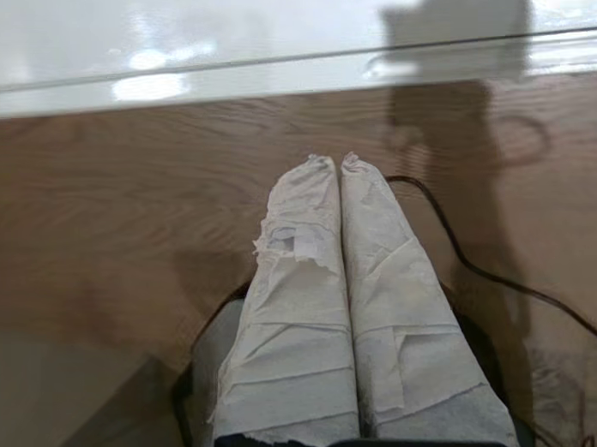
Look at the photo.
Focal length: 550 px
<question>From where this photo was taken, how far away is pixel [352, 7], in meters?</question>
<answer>Looks like 0.267 meters.</answer>
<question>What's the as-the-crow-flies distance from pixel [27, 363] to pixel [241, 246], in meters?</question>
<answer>Around 0.621 meters, point to point.</answer>
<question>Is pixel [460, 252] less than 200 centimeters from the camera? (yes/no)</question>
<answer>Yes.</answer>
